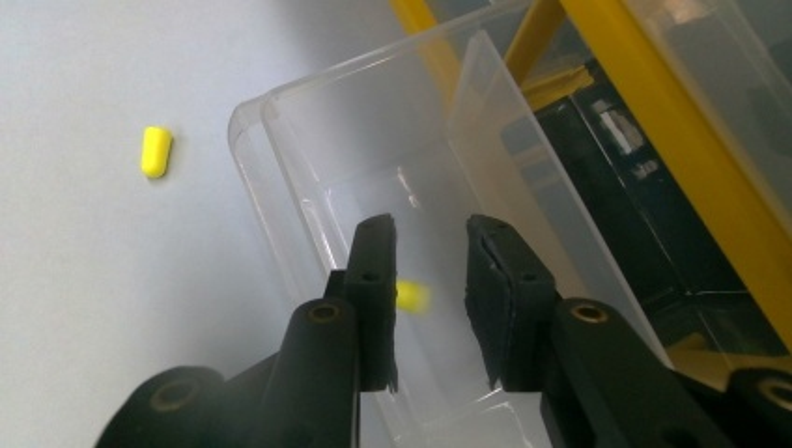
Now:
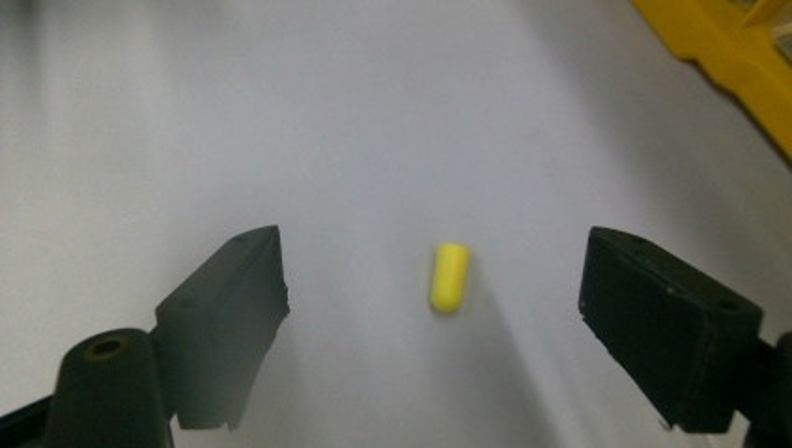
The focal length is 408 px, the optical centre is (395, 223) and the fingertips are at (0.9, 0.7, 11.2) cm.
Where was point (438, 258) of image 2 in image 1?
[144, 138]
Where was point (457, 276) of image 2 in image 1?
[161, 152]
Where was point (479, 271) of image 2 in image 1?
[183, 145]
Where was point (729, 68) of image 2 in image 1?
out of view
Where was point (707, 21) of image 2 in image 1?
out of view
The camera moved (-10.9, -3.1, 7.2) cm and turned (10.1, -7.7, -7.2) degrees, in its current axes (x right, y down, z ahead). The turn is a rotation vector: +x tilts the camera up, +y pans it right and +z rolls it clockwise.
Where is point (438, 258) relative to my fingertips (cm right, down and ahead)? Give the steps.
Match in image 1: (144, 138)
Lens distortion: small
Without the rotation = (144, 138) rotated by (-10.1, 7.7, 7.2) degrees = (226, 190)
Disparity in x = 226 - 438 = -212 px
Pixels from centre = 226 - 395 = -169 px
Depth = (focal length * move right - pixels from centre * move ahead) / disparity = (408 * (-10.9) - (-169) * 7.2) / (-212) = (-4447.2 - (-1216.8)) / (-212) = -3230.4 / (-212) = 15.2 cm
Right of the camera = (x - centre x) * depth / focal length = (438 - 395) * 15.2 / 408 = 1.6 cm
Down from the camera = (y - centre y) * depth / focal length = (258 - 223) * 15.2 / 408 = 1.3 cm
Offset = (right, down, depth) - fingertips = (1.6, 1.3, 15.2) - (0.9, 0.7, 11.2) = (0.7, 0.6, 4.0) cm
Between the fingers? no
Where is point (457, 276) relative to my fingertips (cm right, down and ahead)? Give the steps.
Match in image 1: (161, 152)
Lens distortion: small
Without the rotation = (161, 152) rotated by (-10.1, 7.7, 7.2) degrees = (238, 204)
Disparity in x = 238 - 457 = -219 px
Pixels from centre = 238 - 395 = -157 px
Depth = (focal length * move right - pixels from centre * move ahead) / disparity = (408 * (-10.9) - (-157) * 7.2) / (-219) = (-4447.2 - (-1130.4)) / (-219) = -3316.8 / (-219) = 15.1 cm
Right of the camera = (x - centre x) * depth / focal length = (457 - 395) * 15.1 / 408 = 2.3 cm
Down from the camera = (y - centre y) * depth / focal length = (276 - 223) * 15.1 / 408 = 2.0 cm
Offset = (right, down, depth) - fingertips = (2.3, 2.0, 15.1) - (0.9, 0.7, 11.2) = (1.4, 1.3, 3.9) cm
Between the fingers? no
